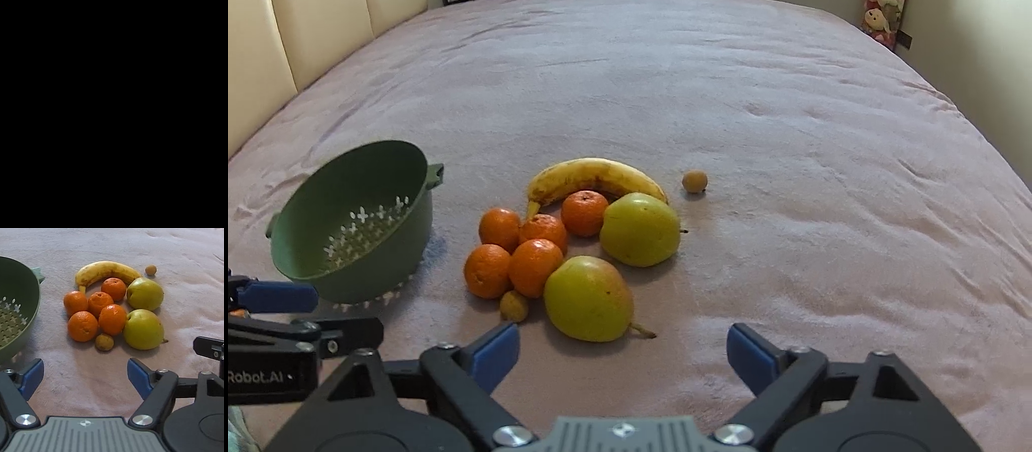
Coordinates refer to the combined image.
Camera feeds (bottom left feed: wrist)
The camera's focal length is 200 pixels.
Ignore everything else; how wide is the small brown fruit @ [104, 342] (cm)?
About 2.8 centimeters, judging by the image.
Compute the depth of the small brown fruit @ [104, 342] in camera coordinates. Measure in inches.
Roughly 11.6 inches from the viewpoint.
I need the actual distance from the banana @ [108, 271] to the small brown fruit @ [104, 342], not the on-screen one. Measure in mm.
About 158 millimeters apart.
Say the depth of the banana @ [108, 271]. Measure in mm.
Its depth is about 387 millimeters.
